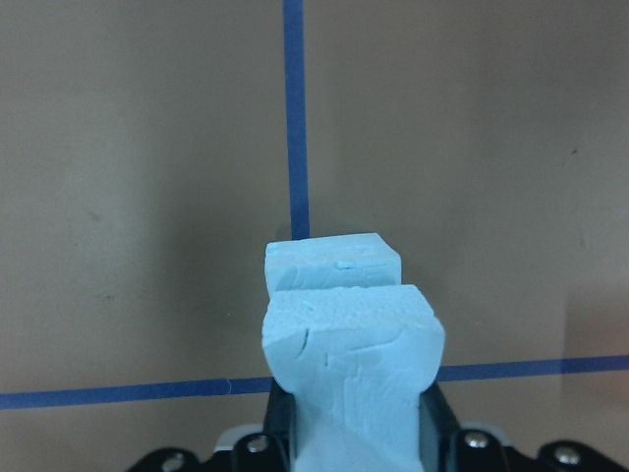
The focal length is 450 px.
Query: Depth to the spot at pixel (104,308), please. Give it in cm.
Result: Approximately 25.2 centimeters
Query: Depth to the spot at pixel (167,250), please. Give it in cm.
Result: Approximately 24.7 centimeters
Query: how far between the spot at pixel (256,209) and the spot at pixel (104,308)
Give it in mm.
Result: Approximately 101 millimeters
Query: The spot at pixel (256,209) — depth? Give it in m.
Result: Approximately 0.246 meters
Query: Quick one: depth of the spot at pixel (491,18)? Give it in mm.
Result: Approximately 233 millimeters
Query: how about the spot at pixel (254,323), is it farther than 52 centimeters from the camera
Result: No
